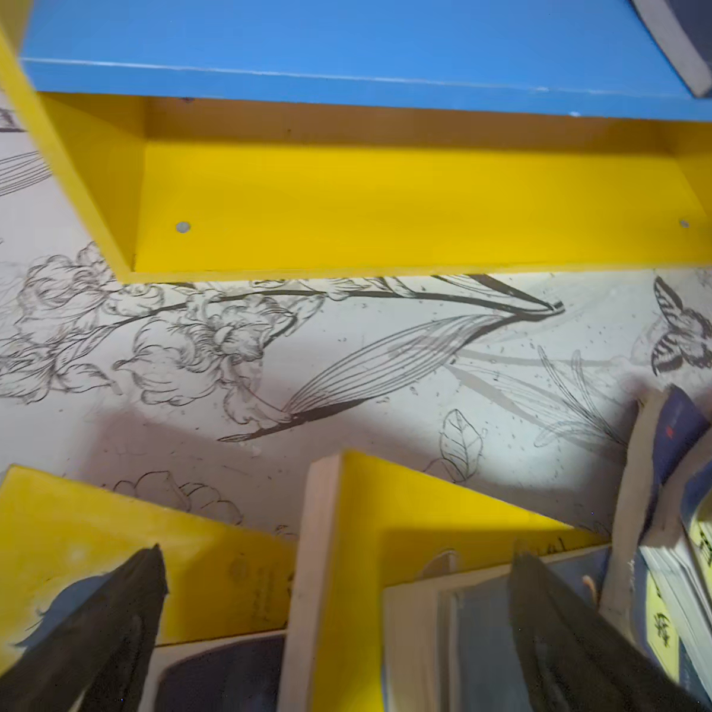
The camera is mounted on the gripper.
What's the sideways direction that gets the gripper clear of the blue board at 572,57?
Left.
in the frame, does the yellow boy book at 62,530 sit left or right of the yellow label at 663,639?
Left.
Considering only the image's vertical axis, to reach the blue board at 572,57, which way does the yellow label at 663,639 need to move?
Up.
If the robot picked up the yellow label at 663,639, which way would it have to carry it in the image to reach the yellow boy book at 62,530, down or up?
Up.
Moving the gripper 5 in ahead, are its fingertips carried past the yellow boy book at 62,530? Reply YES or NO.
YES.
